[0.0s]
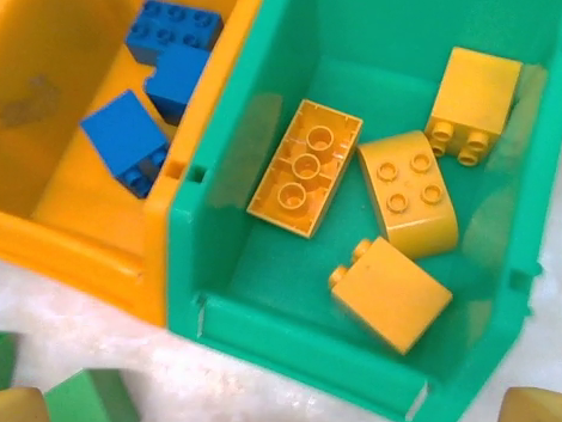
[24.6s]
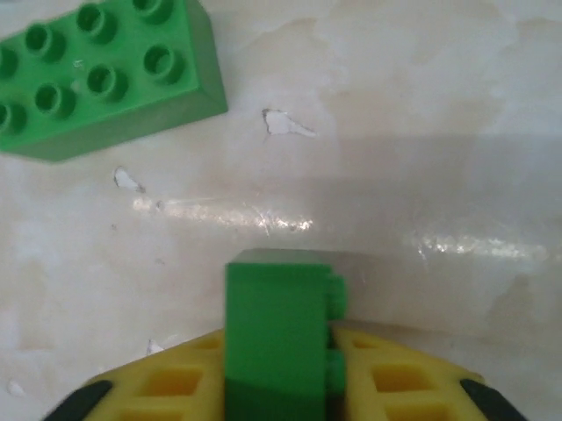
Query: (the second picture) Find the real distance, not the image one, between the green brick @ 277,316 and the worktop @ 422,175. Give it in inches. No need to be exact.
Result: 2
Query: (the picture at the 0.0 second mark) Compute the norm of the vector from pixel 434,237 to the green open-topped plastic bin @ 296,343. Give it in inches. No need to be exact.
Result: 3
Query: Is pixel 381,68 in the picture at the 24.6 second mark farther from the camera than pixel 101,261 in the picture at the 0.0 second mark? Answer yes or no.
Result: no
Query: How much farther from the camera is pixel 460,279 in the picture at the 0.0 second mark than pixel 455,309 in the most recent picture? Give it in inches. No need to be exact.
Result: 4
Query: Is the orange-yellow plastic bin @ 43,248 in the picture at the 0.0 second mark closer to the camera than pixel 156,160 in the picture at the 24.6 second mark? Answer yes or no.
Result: no
